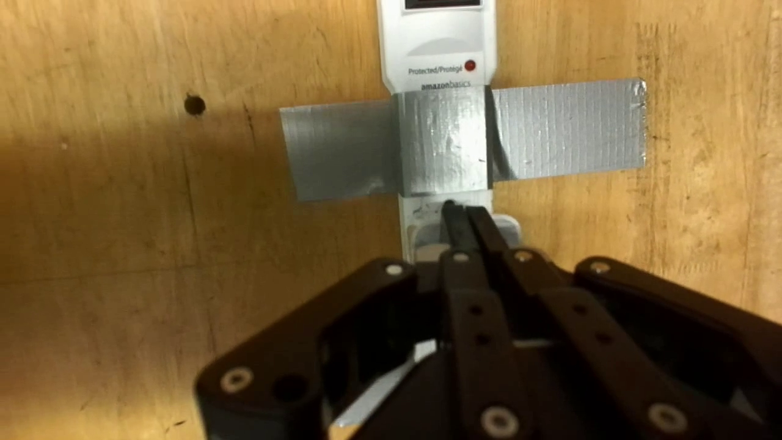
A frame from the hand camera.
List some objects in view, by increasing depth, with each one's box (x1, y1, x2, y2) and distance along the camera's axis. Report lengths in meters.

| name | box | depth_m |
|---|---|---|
| white power strip | [378, 0, 497, 94] | 0.196 |
| silver duct tape | [392, 87, 491, 197] | 0.206 |
| silver duct tape | [280, 101, 398, 201] | 0.230 |
| silver duct tape | [492, 78, 646, 181] | 0.237 |

